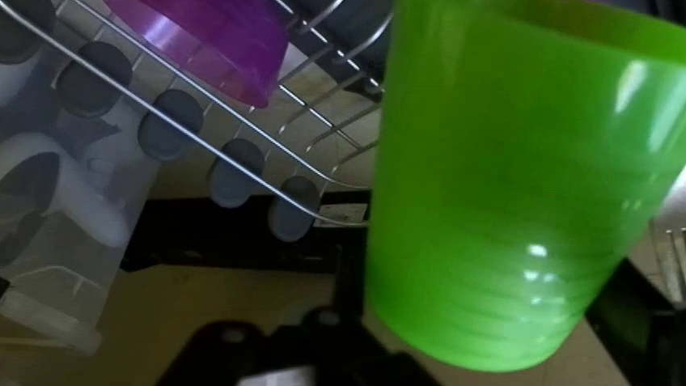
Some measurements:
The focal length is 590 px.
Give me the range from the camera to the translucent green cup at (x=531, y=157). 4.0 inches
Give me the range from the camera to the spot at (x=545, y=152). 3.9 inches
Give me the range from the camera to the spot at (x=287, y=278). 34.4 inches
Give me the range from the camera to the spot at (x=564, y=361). 18.9 inches
